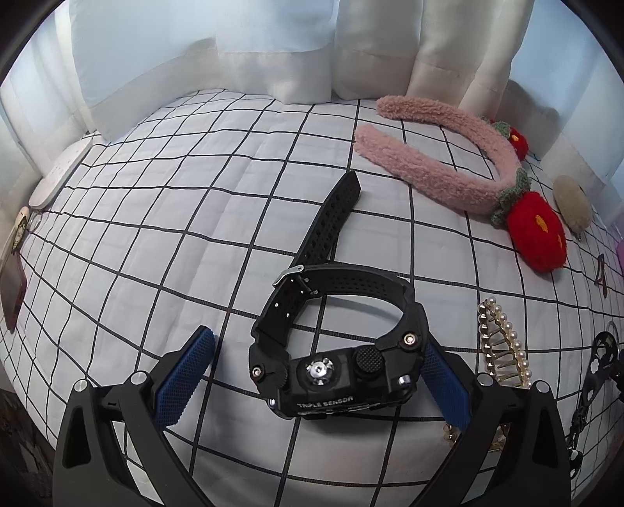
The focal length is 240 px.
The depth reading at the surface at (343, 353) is 0.064 meters.
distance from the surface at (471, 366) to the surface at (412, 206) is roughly 0.111 meters
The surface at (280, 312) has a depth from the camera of 0.108 meters.
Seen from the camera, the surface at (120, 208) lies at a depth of 0.158 meters.
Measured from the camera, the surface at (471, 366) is 0.103 meters away.
